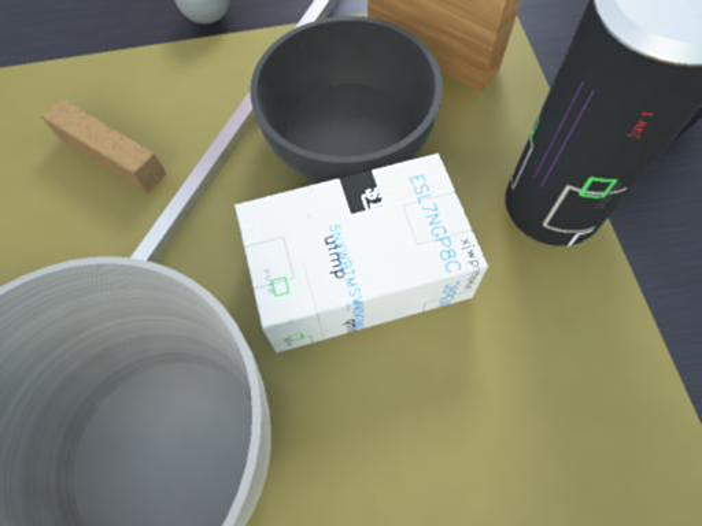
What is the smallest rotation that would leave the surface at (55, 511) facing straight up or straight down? 78°.
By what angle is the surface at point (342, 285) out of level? 0°.
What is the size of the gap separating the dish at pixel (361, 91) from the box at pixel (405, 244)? 5 mm.
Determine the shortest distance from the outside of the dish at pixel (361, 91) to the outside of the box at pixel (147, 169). 60 mm.
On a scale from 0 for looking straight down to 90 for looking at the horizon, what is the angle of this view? 25°.
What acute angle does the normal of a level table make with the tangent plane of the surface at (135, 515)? 90°.
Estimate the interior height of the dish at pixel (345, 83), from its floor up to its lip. 38 mm.
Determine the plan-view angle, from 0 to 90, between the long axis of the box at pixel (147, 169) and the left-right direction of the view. 33°.
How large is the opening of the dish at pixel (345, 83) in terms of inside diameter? 96 mm.
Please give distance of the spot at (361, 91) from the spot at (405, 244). 135 mm.
